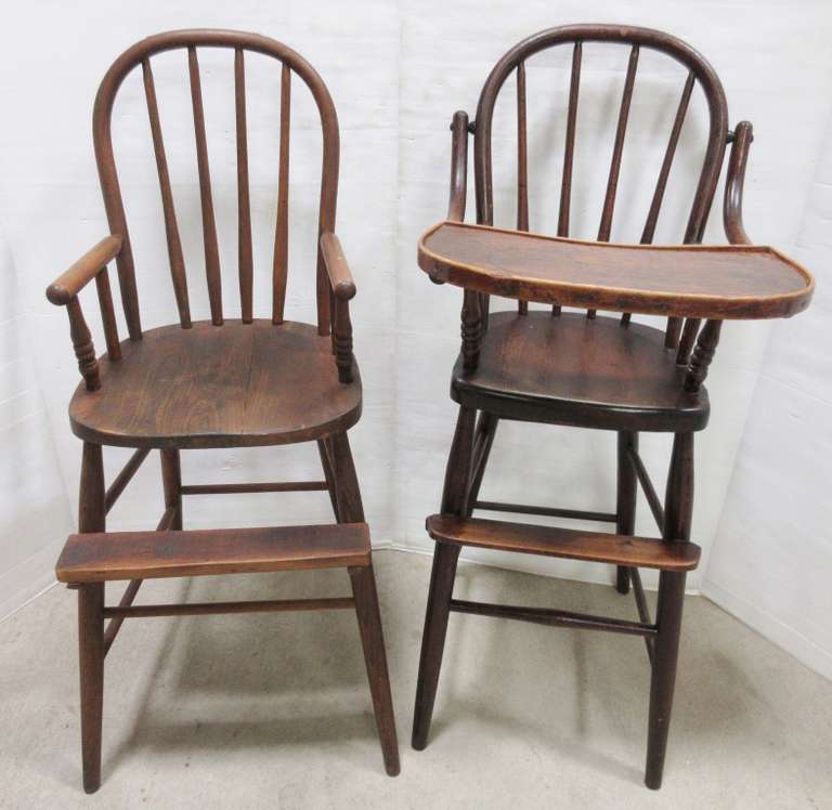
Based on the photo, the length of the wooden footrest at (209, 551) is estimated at 0.4 m.
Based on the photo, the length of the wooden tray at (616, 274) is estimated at 0.4 m.
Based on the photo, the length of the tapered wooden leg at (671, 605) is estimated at 0.5 m.
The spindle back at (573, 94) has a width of 0.3 m.
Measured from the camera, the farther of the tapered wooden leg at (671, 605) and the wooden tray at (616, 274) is the tapered wooden leg.
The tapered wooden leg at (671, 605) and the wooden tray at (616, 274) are 0.5 m apart.
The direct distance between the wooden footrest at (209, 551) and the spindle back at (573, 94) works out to 0.8 m.
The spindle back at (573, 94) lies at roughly 1.4 m from the camera.
